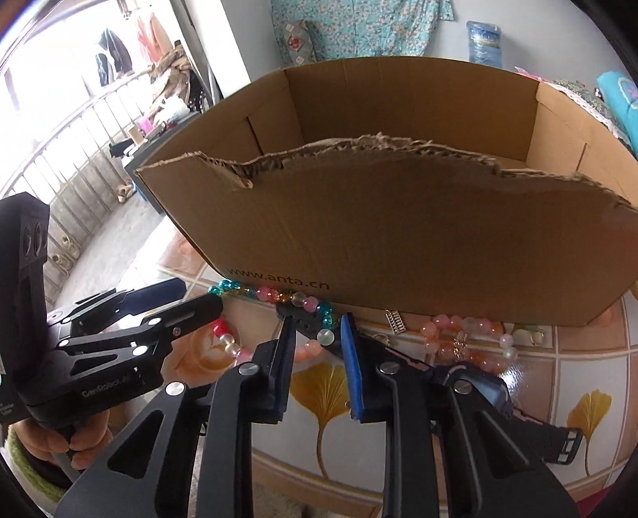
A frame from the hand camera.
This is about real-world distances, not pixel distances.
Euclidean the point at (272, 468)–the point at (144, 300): 13.8 cm
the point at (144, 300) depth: 13.8 cm
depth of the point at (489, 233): 7.6 cm
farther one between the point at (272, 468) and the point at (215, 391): The point at (272, 468)
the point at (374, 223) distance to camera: 9.2 cm
